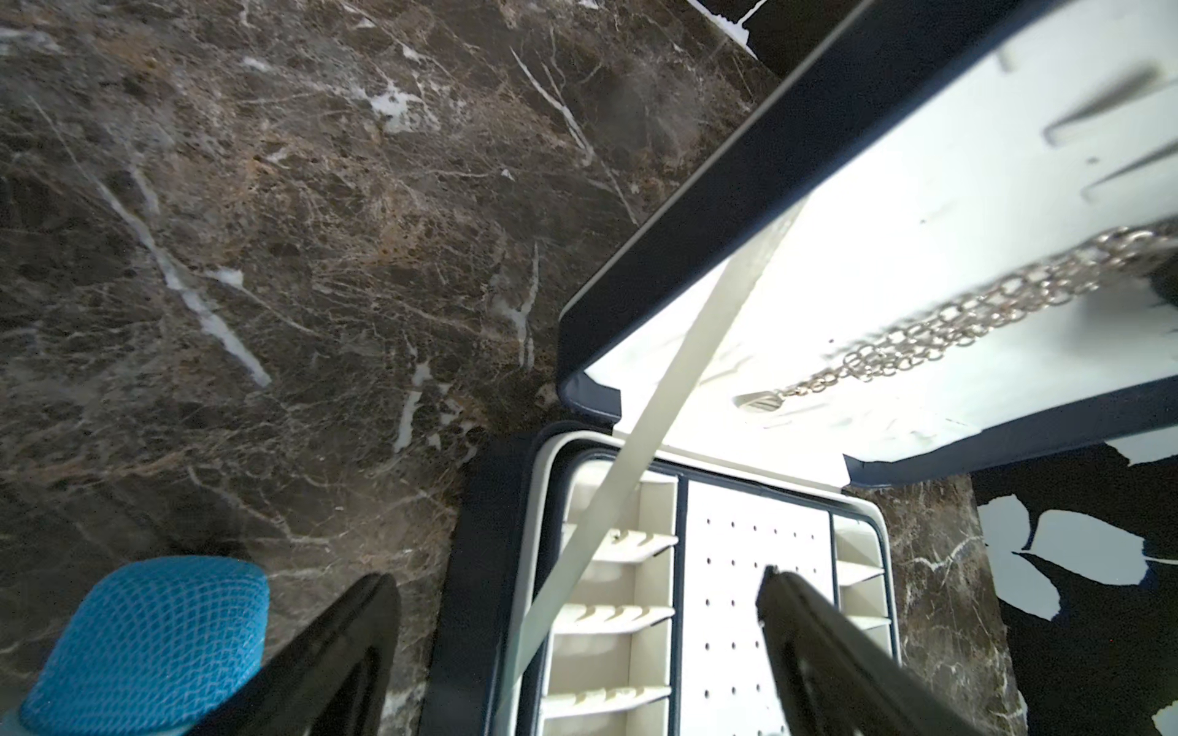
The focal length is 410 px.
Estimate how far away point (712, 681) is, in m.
0.156
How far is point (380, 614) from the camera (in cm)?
8.6
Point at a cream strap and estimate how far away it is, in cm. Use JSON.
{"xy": [669, 396], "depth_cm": 9.3}
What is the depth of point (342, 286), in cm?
18.0
